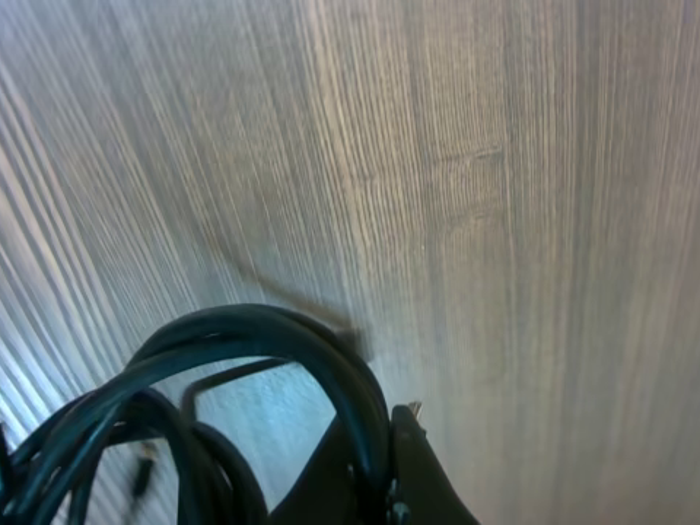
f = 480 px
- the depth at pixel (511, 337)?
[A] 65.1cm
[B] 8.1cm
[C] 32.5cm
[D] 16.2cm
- C
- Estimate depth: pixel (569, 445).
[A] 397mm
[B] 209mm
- A
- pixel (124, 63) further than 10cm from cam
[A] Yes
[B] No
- A
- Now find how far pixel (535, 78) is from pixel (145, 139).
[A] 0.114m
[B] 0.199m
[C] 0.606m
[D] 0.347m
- B
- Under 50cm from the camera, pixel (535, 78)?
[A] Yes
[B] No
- A
